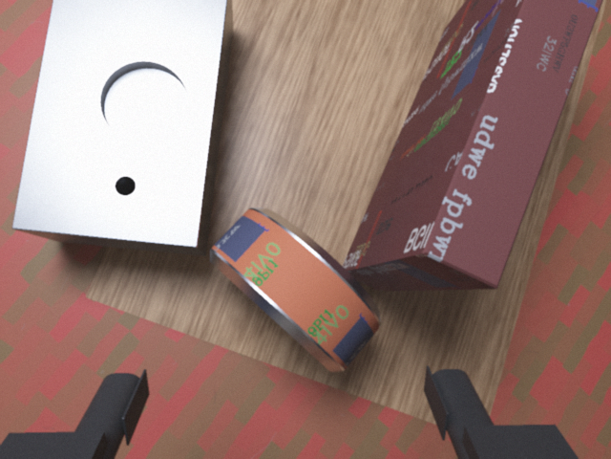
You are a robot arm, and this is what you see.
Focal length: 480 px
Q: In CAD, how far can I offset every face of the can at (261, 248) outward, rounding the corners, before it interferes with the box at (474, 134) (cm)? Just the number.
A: 1.0
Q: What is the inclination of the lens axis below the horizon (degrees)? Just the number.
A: 80
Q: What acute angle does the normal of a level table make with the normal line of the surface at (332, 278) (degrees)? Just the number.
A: 9
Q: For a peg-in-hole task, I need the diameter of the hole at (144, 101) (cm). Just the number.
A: 4.0
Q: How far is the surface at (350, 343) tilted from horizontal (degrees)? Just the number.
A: 49
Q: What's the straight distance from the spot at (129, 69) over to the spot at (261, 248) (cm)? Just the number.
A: 11.4
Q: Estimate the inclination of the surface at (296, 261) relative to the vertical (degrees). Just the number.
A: 79
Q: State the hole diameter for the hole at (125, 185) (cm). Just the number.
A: 1.0
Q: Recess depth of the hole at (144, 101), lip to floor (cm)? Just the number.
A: 0.8
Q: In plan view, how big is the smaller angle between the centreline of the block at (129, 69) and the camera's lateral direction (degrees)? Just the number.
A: 85
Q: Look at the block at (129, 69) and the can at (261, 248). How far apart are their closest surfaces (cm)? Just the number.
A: 0.5
